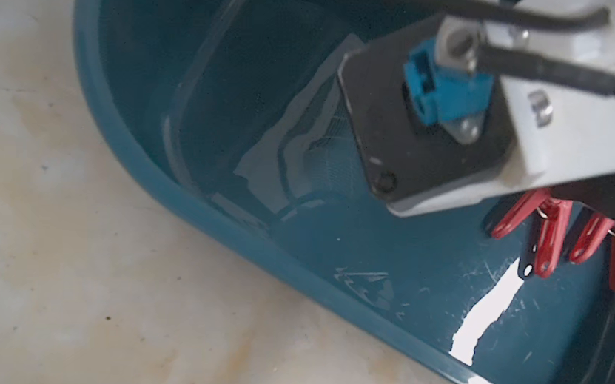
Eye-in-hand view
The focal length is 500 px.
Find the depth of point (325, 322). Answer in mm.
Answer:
184 millimetres.
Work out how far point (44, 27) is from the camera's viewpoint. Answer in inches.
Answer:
7 inches.
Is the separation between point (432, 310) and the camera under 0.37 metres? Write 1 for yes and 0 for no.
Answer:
1
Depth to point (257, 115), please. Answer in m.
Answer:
0.19 metres.
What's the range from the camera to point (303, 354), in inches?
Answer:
7 inches.
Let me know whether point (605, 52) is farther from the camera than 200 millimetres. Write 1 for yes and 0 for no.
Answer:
0
